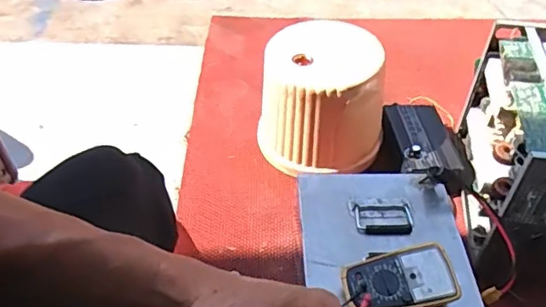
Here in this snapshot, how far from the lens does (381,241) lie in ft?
2.943

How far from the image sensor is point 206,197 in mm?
1190

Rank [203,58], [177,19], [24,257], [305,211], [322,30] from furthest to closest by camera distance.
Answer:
[177,19]
[203,58]
[322,30]
[305,211]
[24,257]

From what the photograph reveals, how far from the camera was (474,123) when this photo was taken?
120.4cm

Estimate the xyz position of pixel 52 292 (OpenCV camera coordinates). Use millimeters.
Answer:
(-161, 101, 395)

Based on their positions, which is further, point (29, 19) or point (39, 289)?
point (29, 19)

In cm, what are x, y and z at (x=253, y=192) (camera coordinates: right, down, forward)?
(-4.2, 8.4, 118.0)

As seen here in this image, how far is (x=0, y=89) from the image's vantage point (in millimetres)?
1430

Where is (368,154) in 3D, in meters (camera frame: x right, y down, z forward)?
(0.208, 0.003, 1.180)

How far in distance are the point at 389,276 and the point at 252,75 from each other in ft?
2.624

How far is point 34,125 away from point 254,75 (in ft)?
1.873

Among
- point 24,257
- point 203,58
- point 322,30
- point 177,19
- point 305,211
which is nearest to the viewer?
point 24,257

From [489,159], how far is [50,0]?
1477 mm

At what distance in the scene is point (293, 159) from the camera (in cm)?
116.6

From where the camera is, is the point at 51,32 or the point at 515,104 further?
the point at 51,32

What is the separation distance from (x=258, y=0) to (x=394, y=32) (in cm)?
50.8

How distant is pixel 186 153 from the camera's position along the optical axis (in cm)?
125.5

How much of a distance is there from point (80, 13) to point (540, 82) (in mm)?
1382

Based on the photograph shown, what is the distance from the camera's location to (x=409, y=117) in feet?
4.078

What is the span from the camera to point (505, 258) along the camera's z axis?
0.955 meters

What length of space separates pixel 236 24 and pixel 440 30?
61.5 cm

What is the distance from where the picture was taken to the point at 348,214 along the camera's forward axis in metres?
0.925
